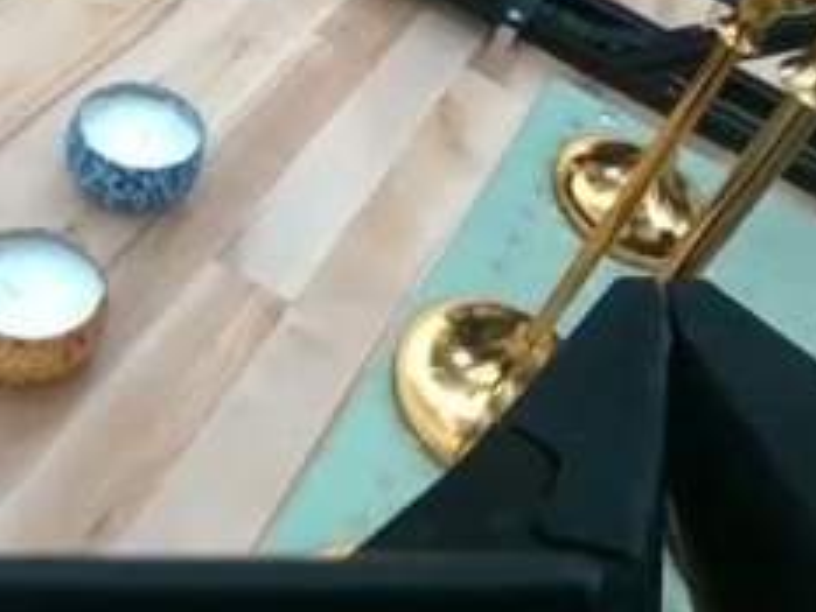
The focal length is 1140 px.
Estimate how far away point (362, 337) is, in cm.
56.8
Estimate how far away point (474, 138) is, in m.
0.722
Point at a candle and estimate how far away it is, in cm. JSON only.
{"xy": [22, 292], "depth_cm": 47.1}
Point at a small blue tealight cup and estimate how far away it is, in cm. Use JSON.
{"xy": [131, 131], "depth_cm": 55.5}
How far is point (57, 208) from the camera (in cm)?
54.8
